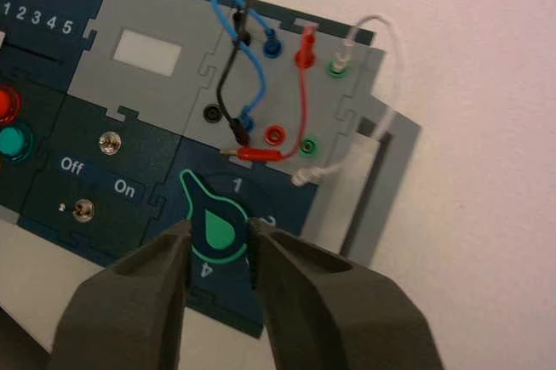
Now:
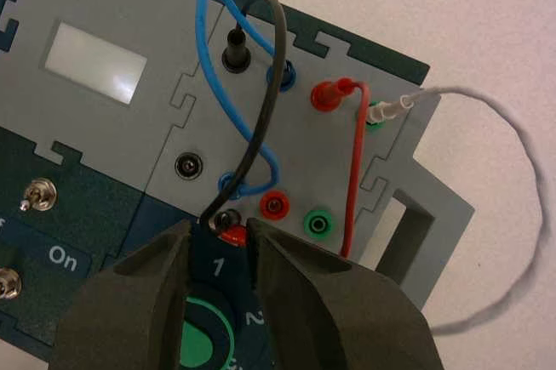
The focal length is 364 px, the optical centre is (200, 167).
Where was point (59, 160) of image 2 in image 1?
[122, 118]
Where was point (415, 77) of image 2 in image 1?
[366, 41]
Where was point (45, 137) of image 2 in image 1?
[113, 104]
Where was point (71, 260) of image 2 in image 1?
[130, 189]
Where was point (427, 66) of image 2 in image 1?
[373, 32]
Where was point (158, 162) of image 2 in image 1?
[192, 113]
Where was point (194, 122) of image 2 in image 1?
[215, 84]
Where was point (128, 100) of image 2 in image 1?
[169, 74]
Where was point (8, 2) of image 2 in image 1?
[90, 20]
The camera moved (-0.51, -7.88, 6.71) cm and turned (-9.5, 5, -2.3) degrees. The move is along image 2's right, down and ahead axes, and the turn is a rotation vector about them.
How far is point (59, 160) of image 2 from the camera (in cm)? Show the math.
Match in image 1: (122, 118)
Lens distortion: small
With the camera's turn undone = (122, 118) rotated by (9.5, -5, 2.3) degrees = (88, 49)
Parallax in y = 49 - 160 = -111 px
Pixels from centre = 49 - 167 = -118 px
Depth = (focal length × move down - pixels from centre × move ahead) / parallax = (364 × (-7.88) - (-118) × 6.71) / (-111) = (-2868.32 - (-791.78)) / (-111) = -2076.54 / (-111) = 18.7 cm
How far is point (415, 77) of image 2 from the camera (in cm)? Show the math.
Match in image 1: (366, 41)
Lens distortion: small
With the camera's turn undone = (366, 41) rotated by (9.5, -5, 2.3) degrees = (346, -18)
Parallax in y = -18 - 77 = -95 px
Pixels from centre = -18 - 167 = -185 px
Depth = (focal length × move down - pixels from centre × move ahead) / parallax = (364 × (-7.88) - (-185) × 6.71) / (-95) = (-2868.32 - (-1241.35)) / (-95) = -1626.97 / (-95) = 17.1 cm
